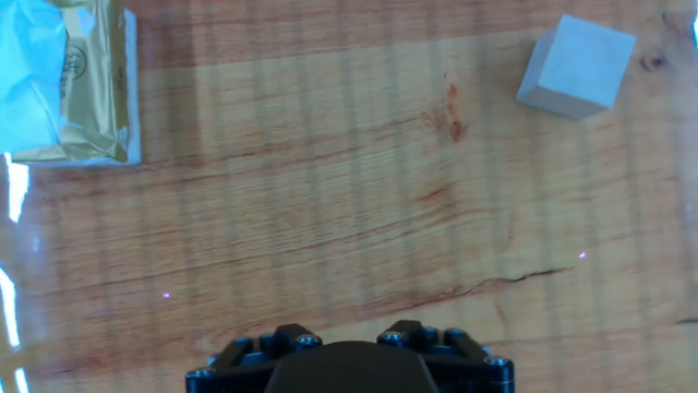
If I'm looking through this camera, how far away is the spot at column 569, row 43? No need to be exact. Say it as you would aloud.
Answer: Thirty-seven centimetres
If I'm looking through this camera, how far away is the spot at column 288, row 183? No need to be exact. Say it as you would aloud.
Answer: Forty-four centimetres
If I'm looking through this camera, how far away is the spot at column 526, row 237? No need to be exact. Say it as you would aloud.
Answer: Forty-three centimetres
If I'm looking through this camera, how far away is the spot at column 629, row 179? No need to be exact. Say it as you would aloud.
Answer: Forty-three centimetres
